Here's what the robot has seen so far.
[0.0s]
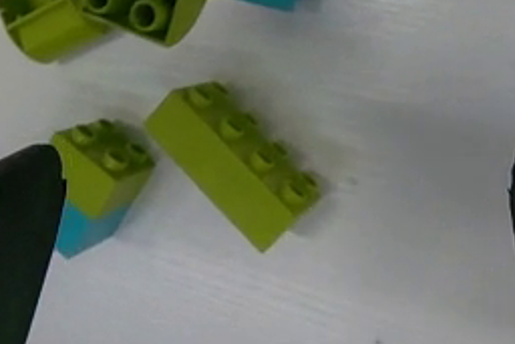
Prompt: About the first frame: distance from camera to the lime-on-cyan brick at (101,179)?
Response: 0.291 m

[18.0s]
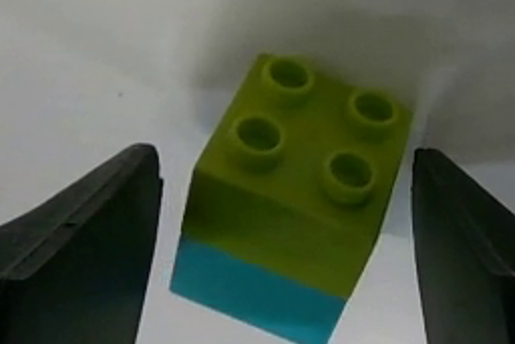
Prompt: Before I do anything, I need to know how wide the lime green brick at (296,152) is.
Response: 0.030 m

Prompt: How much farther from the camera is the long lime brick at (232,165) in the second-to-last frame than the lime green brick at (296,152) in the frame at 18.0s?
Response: 0.143 m

